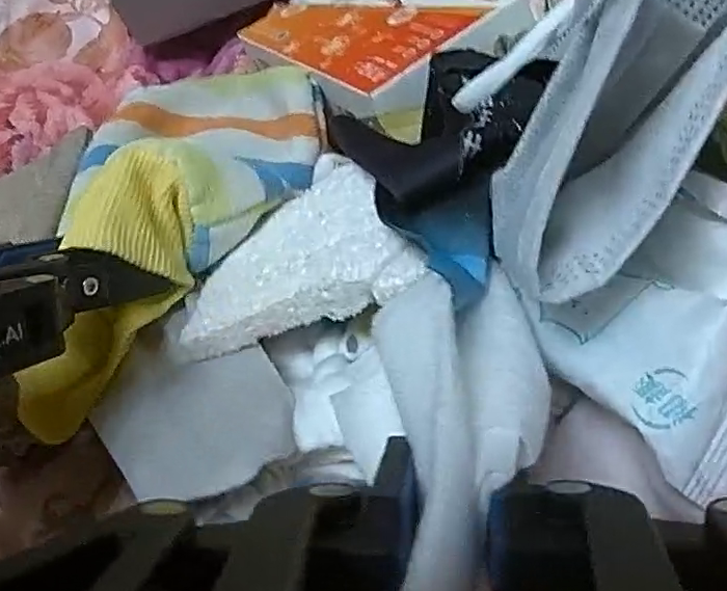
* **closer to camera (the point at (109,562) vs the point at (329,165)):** the point at (109,562)
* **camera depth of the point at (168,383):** 22 centimetres
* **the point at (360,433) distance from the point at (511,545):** 9 centimetres
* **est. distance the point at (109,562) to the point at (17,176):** 29 centimetres
